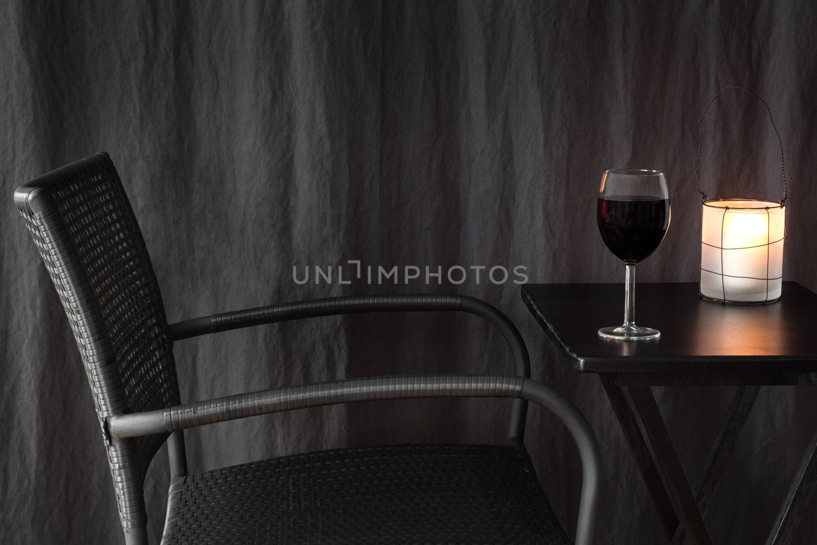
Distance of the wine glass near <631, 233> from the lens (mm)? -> roughly 1264 mm
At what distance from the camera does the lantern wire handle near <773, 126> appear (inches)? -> roughly 62.3 in
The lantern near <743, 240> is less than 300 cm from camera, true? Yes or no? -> yes
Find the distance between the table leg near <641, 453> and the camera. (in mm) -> roughly 1396 mm
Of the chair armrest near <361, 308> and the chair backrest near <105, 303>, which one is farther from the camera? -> the chair armrest
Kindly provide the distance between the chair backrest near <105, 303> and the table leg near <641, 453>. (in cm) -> roughly 60.9 cm
